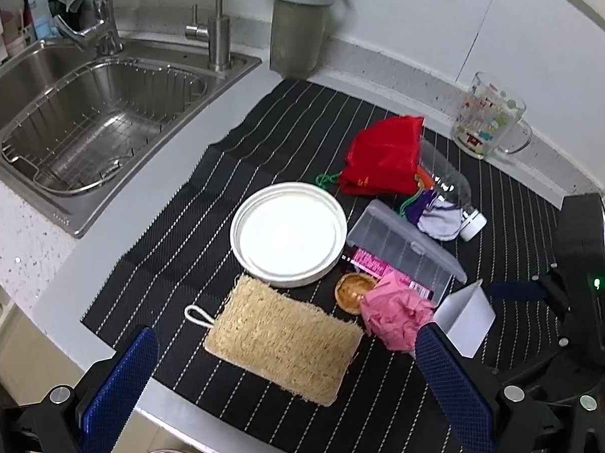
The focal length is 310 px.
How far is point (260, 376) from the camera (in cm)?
21.4
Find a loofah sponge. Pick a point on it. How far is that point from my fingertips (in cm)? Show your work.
Where the fingertips would meet: at (287, 322), depth ≈ 13.1 cm
Loofah sponge: at (284, 344), depth ≈ 20.4 cm
Ahead = object depth − fingertip depth = 20.4 − 13.1 = 7.3 cm
Right of the fingertips ≈ -0.2 cm
Down from the fingertips ≈ 3.5 cm
Distance = √(ahead² + right² + down²) = √(7.3² + (-0.2)² + 3.5²) = 8.1 cm
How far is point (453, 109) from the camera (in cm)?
41.8
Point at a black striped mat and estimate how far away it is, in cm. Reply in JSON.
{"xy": [264, 143], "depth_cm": 33.5}
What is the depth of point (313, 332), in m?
0.208
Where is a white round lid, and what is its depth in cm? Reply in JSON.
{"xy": [289, 234], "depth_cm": 25.8}
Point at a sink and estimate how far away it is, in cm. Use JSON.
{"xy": [83, 128], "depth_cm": 48.9}
